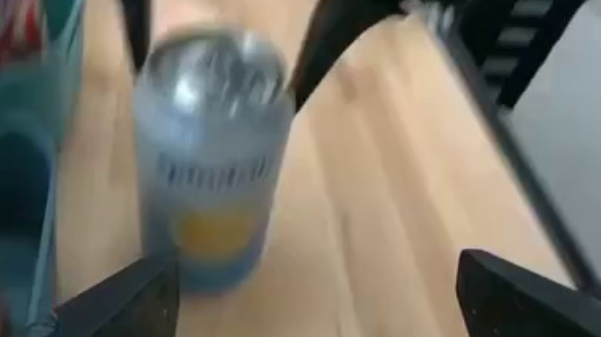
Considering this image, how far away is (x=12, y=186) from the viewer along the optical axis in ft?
0.885

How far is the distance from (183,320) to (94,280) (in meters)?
0.057

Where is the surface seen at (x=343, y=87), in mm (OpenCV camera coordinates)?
(38, -74, 480)

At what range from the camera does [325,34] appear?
236mm

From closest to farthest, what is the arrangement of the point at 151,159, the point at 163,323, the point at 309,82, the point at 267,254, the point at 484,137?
the point at 163,323 < the point at 151,159 < the point at 309,82 < the point at 267,254 < the point at 484,137

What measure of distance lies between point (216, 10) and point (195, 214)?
333mm

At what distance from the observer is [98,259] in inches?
11.71

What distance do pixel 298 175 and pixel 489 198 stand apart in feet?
0.479

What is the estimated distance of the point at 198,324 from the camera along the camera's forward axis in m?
0.278

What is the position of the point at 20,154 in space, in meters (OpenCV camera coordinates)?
(-0.144, -0.007, 0.259)

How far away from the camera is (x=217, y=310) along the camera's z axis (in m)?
0.287

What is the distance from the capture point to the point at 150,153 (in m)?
0.231

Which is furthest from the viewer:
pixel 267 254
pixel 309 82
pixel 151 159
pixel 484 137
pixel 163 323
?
pixel 484 137

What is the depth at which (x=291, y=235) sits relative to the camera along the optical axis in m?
0.338

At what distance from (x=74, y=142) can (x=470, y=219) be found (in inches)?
11.40

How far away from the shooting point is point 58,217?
0.315 meters

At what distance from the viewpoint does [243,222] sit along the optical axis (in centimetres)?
25.8

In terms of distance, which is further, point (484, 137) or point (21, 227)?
point (484, 137)

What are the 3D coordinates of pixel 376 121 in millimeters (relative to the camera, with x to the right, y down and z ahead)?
(64, -40, 452)

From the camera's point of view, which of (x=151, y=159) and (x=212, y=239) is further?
(x=212, y=239)

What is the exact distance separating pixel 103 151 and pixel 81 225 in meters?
0.070

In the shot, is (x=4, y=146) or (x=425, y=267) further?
(x=425, y=267)

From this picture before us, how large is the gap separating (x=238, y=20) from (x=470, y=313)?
459mm
